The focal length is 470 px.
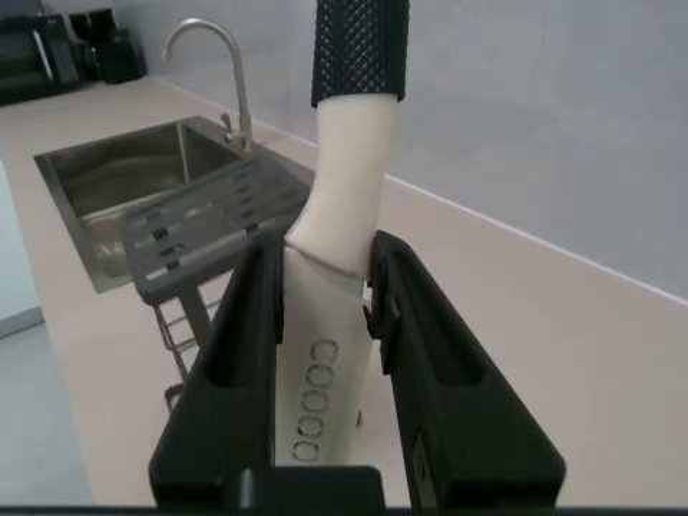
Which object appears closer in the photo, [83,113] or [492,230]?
[492,230]

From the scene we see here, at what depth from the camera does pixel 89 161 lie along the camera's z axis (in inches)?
38.20

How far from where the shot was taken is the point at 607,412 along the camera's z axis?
383 millimetres

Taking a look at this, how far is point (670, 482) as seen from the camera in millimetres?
337

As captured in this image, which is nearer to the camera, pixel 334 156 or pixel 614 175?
pixel 334 156

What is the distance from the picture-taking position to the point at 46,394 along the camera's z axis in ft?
4.386

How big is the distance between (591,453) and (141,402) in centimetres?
36.4

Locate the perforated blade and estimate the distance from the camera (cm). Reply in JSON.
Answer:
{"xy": [320, 387], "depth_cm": 12.1}

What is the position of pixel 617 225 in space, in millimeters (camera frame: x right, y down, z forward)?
(322, -38, 590)

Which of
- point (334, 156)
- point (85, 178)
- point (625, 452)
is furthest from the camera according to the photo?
point (85, 178)

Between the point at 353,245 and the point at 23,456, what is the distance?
1478 millimetres

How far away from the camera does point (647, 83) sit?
0.515m

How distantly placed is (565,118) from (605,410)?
0.364 m

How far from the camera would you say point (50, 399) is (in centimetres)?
132.1

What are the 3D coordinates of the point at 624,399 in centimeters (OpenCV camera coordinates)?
(22.0, 11.2, 39.3)

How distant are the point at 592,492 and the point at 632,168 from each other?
1.230ft

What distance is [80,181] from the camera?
3.170 feet

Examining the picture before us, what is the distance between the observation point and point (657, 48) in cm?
49.6
